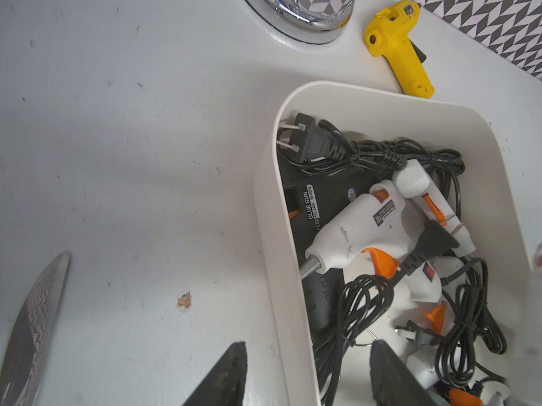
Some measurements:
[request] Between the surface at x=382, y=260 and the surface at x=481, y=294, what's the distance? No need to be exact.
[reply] 5in
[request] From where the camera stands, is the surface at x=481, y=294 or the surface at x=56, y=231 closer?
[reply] the surface at x=56, y=231
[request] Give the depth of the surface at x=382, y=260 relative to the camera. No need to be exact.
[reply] 7in
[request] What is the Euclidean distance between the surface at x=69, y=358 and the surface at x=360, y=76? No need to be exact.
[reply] 14in
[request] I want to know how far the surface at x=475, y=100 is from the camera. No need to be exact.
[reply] 15in
